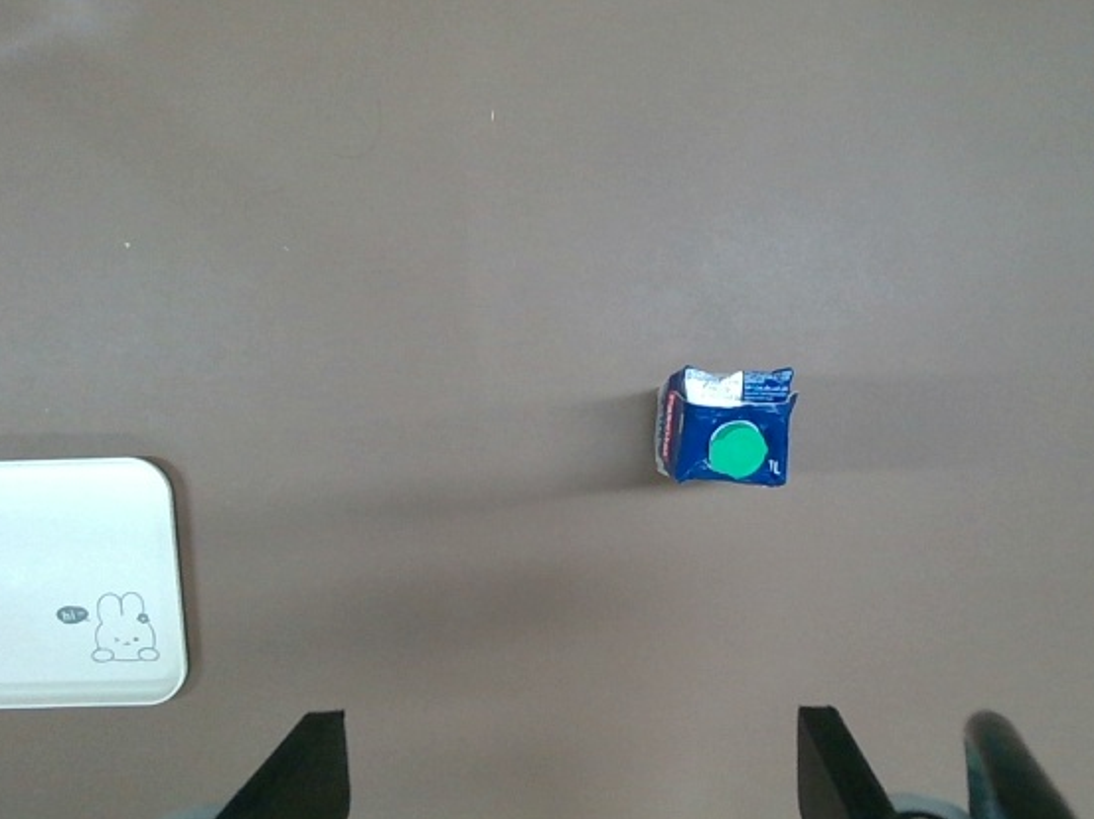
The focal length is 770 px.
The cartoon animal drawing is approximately 48 mm in width.
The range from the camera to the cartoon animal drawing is 664 mm.
